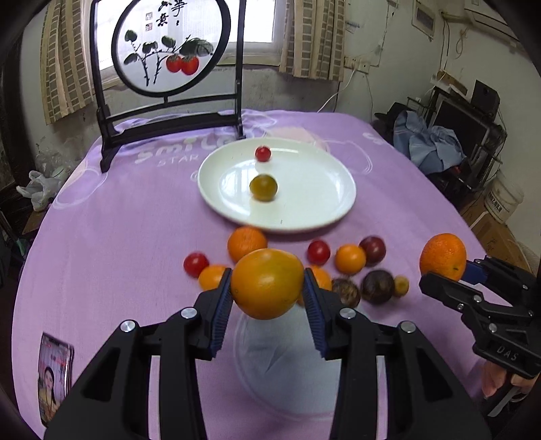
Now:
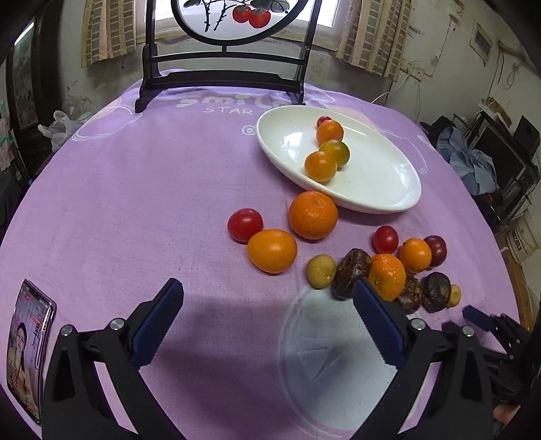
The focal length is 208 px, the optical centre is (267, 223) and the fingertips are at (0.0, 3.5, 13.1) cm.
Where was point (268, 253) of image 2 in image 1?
[213, 283]
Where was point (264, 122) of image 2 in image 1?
[205, 168]
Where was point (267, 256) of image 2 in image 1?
[213, 285]
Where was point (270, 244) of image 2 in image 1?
[214, 276]
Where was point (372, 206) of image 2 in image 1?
[303, 226]
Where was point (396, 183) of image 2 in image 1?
[331, 194]
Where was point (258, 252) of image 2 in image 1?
[206, 283]
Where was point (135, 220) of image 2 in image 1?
[118, 271]
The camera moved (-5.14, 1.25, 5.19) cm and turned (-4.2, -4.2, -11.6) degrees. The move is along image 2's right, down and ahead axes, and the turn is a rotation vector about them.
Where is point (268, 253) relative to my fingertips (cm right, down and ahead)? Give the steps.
In image 1: (213, 283)
Lens distortion: too large to triangulate
Depth by eye ≈ 15.4 cm
Right of the camera = (x - centre x) · depth / focal length = (268 - 267) · 15.4 / 208 = 0.1 cm
Down from the camera = (y - centre y) · depth / focal length = (253 - 223) · 15.4 / 208 = 2.2 cm
Offset = (right, down, depth) - fingertips = (0.1, 2.2, 15.4) - (0.0, 3.5, 13.1) = (0.1, -1.3, 2.3) cm
Would the fingertips close on that exact spot? no
